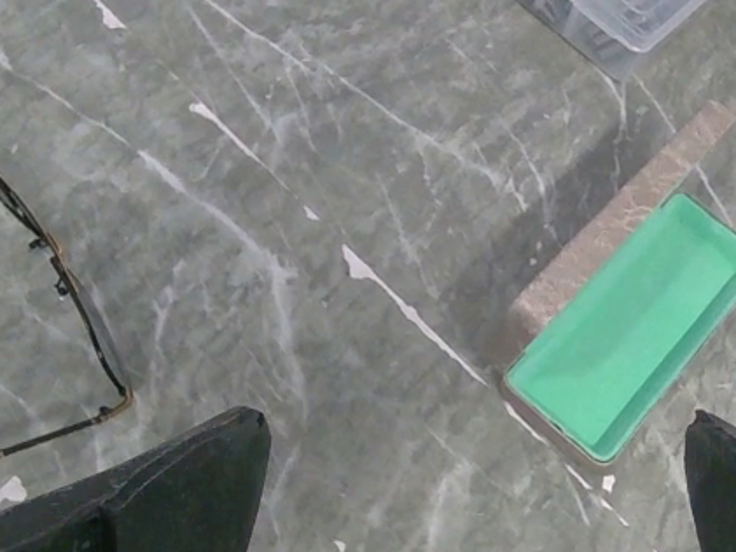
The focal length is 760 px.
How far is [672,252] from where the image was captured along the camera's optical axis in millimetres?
399

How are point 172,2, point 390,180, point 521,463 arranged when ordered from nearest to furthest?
point 521,463 → point 390,180 → point 172,2

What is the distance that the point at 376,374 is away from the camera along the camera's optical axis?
0.363 metres

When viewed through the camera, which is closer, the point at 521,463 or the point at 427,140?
the point at 521,463

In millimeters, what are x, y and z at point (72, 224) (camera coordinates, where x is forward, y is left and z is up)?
(390, 137, 23)

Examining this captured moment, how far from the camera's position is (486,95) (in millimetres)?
442

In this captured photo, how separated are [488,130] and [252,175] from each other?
13.2 cm

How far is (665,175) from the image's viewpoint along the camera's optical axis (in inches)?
12.68

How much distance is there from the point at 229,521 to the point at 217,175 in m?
0.294

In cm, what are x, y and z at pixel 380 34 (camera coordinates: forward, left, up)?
(45.6, -0.9, 14.0)

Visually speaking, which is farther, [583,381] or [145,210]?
[145,210]

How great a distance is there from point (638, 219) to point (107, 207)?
253 mm

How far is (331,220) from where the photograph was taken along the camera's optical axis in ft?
1.309

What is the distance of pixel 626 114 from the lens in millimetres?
444

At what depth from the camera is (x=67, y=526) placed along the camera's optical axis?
9.1cm

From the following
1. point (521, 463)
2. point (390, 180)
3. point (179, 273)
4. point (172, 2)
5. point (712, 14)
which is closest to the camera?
point (521, 463)

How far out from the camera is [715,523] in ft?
0.379

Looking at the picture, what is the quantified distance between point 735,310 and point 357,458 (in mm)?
221

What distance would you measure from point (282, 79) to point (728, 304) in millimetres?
271

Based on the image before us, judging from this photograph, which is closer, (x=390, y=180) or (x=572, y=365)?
(x=572, y=365)

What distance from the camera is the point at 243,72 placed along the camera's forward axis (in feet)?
1.434

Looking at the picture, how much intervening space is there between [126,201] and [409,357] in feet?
0.518

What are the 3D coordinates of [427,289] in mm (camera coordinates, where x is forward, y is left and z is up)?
(385, -31, -7)
